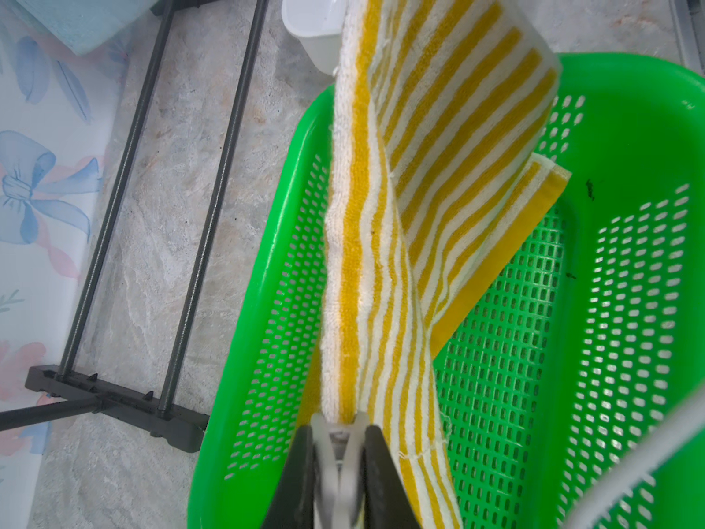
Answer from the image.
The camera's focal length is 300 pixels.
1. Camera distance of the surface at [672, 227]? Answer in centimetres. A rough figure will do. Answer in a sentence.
The surface at [672, 227] lies at roughly 17 centimetres from the camera.
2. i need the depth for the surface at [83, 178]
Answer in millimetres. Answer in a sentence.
The z-distance from the camera to the surface at [83, 178] is 474 millimetres.
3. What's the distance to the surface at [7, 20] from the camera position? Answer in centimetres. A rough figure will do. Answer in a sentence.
The distance from the camera to the surface at [7, 20] is 40 centimetres.
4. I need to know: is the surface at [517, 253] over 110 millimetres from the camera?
yes
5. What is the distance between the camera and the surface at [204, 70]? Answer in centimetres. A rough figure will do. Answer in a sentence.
In camera coordinates, the surface at [204, 70] has a depth of 44 centimetres.
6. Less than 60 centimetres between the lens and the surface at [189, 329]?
yes
